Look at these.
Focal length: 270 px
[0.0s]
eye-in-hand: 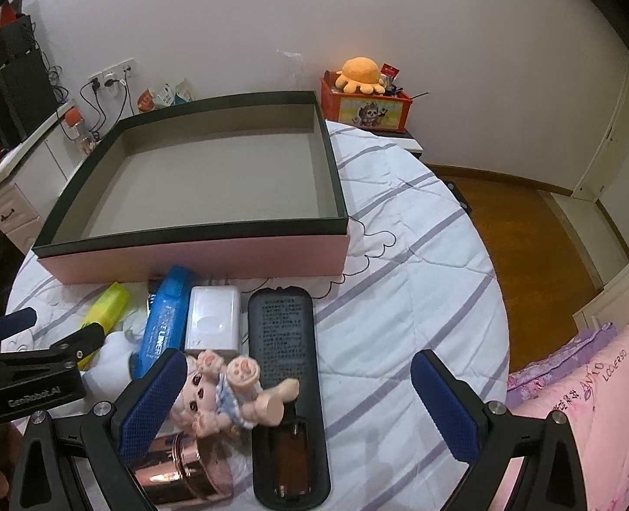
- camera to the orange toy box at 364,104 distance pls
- 89.1 cm
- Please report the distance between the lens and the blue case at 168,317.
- 15.4 cm
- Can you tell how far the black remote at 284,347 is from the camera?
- 16.2 cm
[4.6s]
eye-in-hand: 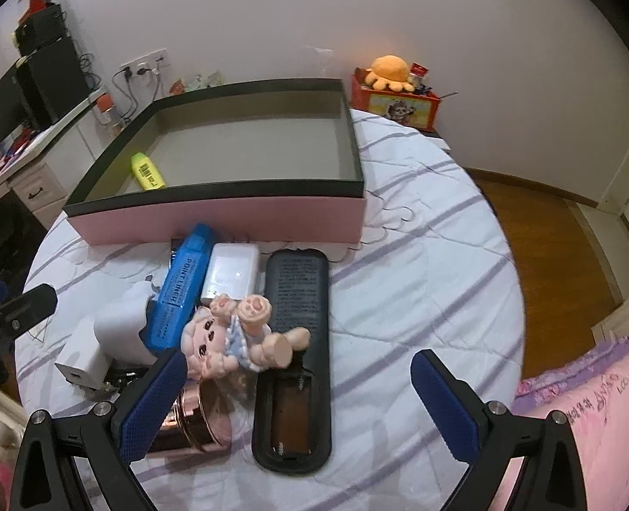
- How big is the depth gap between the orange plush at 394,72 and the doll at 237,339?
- 67.7 cm
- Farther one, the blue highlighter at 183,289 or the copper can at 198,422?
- the blue highlighter
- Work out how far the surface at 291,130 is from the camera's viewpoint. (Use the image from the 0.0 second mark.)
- 33.1 cm
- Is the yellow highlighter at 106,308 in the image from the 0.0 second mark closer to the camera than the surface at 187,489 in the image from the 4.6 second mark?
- nope
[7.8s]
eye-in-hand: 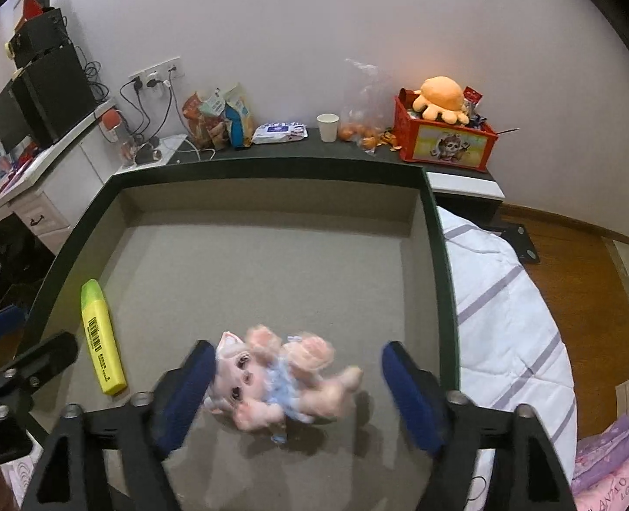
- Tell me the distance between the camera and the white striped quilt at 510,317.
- 15.9 cm
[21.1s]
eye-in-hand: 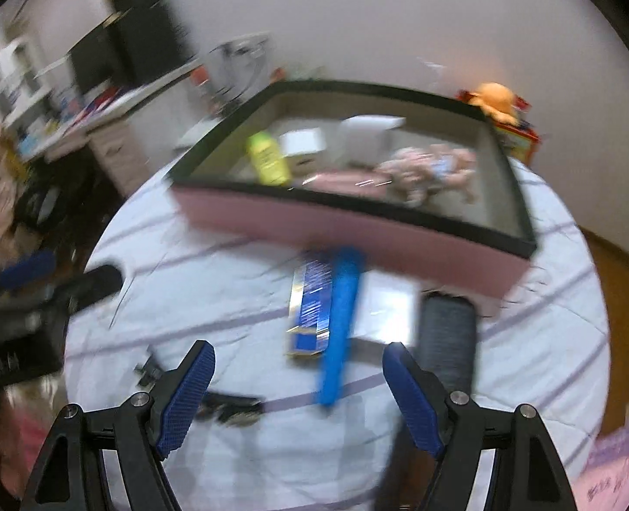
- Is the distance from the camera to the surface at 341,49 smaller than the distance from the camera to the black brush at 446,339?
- nope
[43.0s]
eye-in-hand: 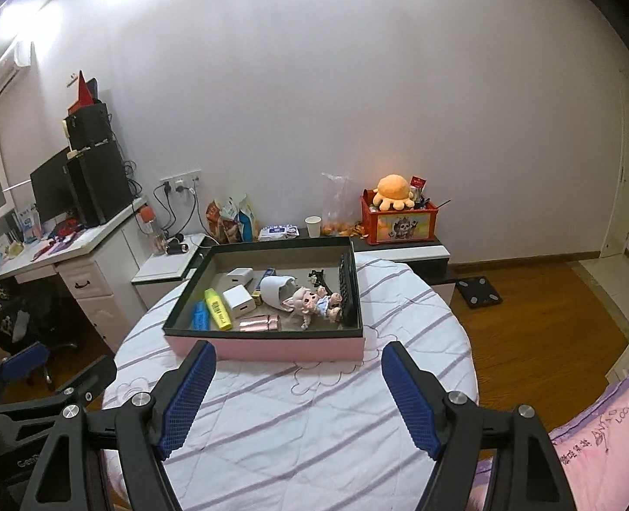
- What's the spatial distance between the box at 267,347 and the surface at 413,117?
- 123.8 cm
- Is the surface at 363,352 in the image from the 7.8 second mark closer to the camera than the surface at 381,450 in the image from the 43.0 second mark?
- yep
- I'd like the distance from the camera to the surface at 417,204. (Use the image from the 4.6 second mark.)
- 24.0 cm
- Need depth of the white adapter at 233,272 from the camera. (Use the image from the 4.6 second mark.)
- 17.9 cm
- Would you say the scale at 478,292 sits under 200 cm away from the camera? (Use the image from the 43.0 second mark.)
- yep
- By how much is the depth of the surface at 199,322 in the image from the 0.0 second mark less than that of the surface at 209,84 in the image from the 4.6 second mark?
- 69.6 cm
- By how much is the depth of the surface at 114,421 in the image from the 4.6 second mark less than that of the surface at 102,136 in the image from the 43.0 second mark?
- 85.6 cm
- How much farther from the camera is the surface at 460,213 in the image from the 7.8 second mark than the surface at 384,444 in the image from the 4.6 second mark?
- 68.2 cm
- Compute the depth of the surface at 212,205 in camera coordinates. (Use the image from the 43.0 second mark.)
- 125.4 cm
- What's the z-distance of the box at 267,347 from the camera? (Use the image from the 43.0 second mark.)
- 33.0 cm
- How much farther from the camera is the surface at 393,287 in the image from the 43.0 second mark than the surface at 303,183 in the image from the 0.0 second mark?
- 18.6 cm
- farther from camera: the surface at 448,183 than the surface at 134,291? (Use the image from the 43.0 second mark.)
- yep
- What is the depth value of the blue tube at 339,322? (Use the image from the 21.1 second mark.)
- 14.9 cm
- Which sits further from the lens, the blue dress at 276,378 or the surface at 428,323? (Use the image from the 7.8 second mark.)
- the surface at 428,323
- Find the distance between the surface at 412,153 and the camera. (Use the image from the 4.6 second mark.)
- 29.2 cm
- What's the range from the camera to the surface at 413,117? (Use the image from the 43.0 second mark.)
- 111.1 cm
